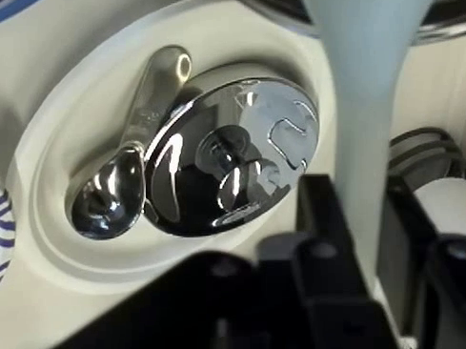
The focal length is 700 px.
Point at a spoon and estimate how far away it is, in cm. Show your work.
Pixel: (104, 204)
Opposite edges: (84, 235), (191, 61)
Size in pixels = √((191 - 84)² + (235 - 61)²) = 204 px
Real size ≈ 11.4 cm
Distance from the camera = focal length · real size / size in pixels = 700 · 11.4 / 204 = 39.1 cm
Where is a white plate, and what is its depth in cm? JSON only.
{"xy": [74, 128], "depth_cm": 37.3}
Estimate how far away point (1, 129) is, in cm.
35.1
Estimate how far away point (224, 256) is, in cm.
12.1
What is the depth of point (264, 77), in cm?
41.4
